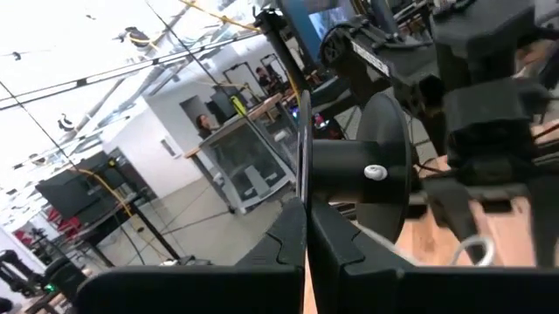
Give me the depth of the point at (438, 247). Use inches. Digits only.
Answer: 20.2
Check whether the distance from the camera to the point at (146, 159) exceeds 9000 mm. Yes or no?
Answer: No
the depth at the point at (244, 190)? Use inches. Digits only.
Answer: 88.1
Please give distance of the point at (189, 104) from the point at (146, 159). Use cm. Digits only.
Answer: 123.6
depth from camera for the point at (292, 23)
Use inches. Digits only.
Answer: 34.0
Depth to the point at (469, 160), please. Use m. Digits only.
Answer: 0.224
